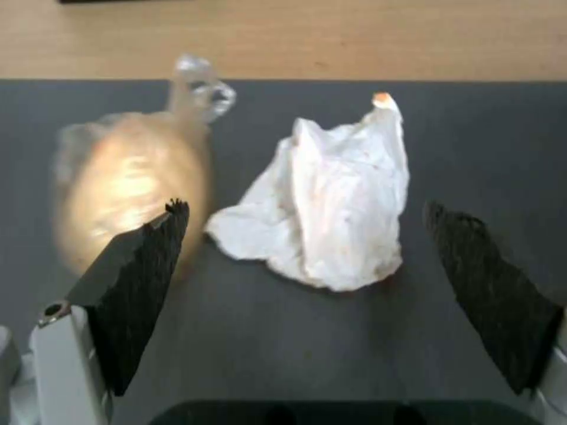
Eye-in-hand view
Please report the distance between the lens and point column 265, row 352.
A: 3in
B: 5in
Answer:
B: 5in
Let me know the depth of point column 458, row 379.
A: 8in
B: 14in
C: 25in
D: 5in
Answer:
D: 5in
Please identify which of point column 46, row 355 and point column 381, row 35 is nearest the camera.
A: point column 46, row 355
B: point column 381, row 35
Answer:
A: point column 46, row 355
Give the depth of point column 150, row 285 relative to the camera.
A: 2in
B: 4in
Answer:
B: 4in
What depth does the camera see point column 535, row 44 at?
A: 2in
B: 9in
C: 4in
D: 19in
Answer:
B: 9in
